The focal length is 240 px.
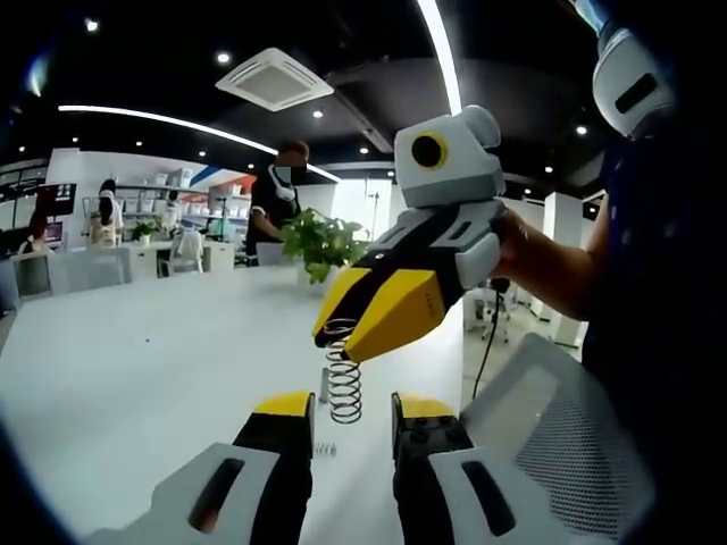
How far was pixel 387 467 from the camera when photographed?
21.5 centimetres

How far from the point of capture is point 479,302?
3432 mm

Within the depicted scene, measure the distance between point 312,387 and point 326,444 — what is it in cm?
12.5

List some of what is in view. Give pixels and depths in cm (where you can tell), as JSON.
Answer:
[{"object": "white bench", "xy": [136, 375]}, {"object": "upright spring", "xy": [344, 386]}, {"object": "small spring", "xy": [325, 449], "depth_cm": 23.5}]

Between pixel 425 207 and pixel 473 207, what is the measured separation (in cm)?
4.3

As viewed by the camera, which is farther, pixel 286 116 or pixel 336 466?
pixel 286 116

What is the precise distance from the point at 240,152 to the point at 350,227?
4965 mm

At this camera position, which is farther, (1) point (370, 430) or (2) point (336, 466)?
(1) point (370, 430)

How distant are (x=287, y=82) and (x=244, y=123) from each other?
2.374 metres

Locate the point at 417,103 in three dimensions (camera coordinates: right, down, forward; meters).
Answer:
(0.836, -2.621, 2.788)

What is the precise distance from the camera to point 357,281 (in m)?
0.125

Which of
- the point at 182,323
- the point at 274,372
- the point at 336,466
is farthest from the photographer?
the point at 182,323

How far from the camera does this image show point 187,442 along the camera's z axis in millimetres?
180

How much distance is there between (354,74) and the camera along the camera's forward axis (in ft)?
7.300

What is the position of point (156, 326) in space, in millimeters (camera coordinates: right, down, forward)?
(-507, 114, 426)

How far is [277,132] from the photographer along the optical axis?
377.0cm

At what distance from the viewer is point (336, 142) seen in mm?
4376

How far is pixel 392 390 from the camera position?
0.382 m
